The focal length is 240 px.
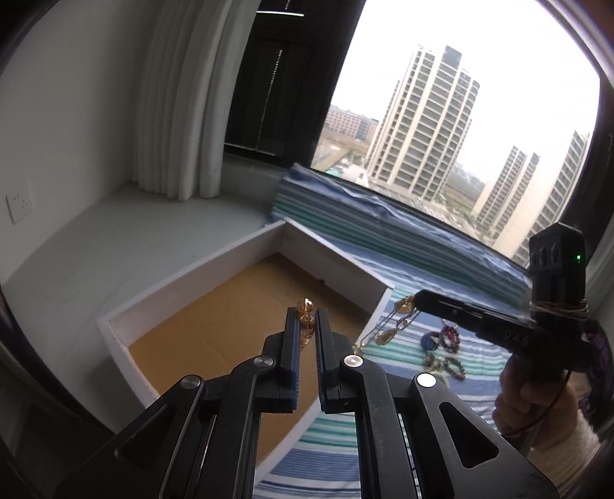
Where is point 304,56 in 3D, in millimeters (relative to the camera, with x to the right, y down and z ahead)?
(0, -675, 604)

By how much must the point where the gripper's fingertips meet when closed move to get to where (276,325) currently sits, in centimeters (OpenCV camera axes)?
(-5.6, 10.9, 32.8)

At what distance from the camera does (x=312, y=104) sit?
0.70 metres

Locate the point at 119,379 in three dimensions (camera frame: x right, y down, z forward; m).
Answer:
(-0.311, 0.210, 0.264)

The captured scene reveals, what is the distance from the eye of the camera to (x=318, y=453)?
0.910 ft

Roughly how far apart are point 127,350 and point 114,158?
67.6 centimetres

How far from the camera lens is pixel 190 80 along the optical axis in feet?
1.58

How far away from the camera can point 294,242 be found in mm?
592

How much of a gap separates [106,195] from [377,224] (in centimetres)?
97.5

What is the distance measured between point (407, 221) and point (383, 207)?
0.10m

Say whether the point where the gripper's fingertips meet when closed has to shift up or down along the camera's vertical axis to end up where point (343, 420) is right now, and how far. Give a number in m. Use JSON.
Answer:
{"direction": "down", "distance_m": 0.253}

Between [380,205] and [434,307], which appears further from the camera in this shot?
[380,205]

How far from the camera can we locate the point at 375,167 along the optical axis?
83.0cm

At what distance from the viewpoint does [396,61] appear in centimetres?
57.6

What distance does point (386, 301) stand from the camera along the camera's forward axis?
45.4 cm

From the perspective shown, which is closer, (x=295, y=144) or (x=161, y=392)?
(x=161, y=392)

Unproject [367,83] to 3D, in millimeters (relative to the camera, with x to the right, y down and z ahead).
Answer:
(218, -596, 652)

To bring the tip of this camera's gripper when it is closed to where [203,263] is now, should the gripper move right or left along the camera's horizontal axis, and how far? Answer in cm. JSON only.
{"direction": "left", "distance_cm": 18.4}

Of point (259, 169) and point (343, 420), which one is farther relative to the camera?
point (259, 169)

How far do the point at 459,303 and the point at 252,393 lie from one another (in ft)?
0.56

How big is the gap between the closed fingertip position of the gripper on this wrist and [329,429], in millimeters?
322

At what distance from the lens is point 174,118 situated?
54.5 centimetres

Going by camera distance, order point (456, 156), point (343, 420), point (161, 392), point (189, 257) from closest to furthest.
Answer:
1. point (161, 392)
2. point (343, 420)
3. point (189, 257)
4. point (456, 156)

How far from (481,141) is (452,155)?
0.494ft

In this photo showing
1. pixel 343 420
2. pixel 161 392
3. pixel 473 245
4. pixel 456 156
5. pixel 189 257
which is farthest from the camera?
pixel 473 245

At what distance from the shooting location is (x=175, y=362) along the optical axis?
1.089 feet

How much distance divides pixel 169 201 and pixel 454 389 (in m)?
1.00
